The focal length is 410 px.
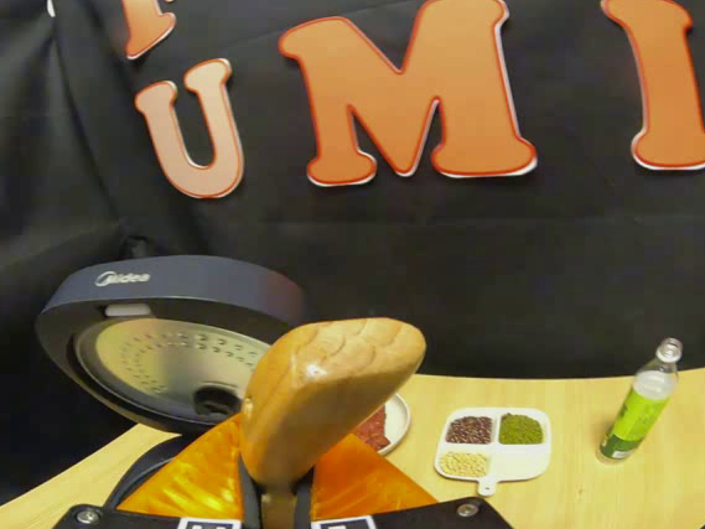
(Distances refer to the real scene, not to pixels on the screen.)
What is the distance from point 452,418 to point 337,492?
521 millimetres

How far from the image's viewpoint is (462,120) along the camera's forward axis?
20.89 inches

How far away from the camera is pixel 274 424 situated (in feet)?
0.275

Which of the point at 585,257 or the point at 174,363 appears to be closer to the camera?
the point at 174,363

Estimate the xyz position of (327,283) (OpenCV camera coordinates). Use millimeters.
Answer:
(-46, 40, 743)

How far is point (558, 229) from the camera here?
54.4 cm

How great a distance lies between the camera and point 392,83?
541mm

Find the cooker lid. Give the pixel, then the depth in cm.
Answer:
(169, 343), 24.4 cm

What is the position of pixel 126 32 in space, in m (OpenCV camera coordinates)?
(-0.479, -0.592, 0.634)

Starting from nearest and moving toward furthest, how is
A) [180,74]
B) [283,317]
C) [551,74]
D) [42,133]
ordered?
[283,317] → [551,74] → [180,74] → [42,133]

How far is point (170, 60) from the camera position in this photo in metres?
0.641

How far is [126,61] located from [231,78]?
0.316 meters

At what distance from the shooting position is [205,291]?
0.601 ft

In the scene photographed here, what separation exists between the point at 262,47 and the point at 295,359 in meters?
0.678

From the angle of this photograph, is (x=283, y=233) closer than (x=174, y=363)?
No

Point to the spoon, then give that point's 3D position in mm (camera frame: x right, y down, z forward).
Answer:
(330,393), at (-4, 31, 80)

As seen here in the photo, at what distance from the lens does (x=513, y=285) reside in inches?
23.84

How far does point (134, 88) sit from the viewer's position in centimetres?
70.2

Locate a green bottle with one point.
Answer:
(639, 405)

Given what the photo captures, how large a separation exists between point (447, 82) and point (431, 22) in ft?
0.349
